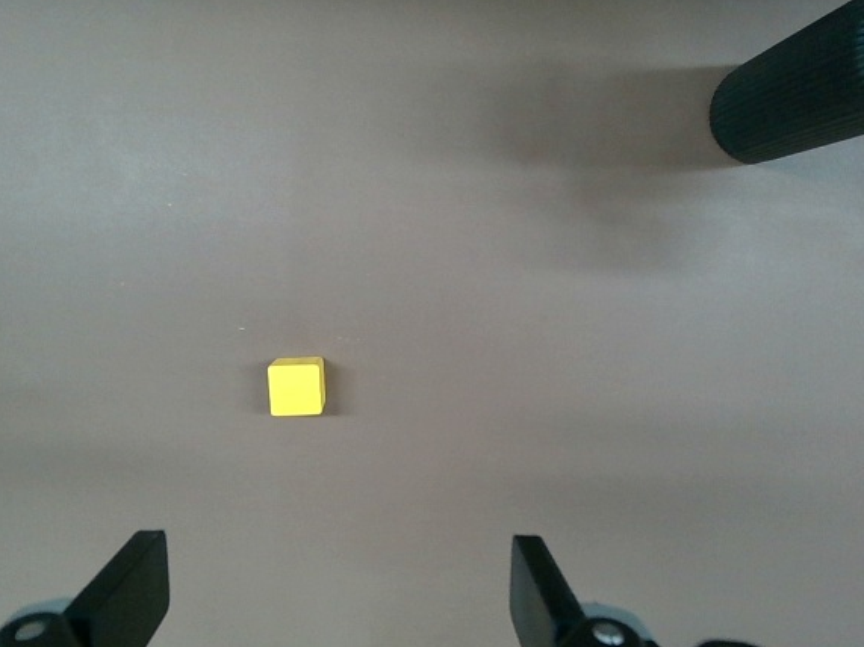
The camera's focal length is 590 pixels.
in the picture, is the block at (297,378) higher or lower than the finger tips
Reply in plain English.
The block at (297,378) is higher in the picture.
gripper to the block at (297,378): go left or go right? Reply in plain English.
With the gripper as reference, the block at (297,378) sits to the left.
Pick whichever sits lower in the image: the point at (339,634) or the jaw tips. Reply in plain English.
The point at (339,634) is lower in the image.
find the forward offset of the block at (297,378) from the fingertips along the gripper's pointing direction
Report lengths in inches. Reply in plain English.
Counting only the direction the gripper points, the block at (297,378) is ahead of the jaw tips by 15.4 in.
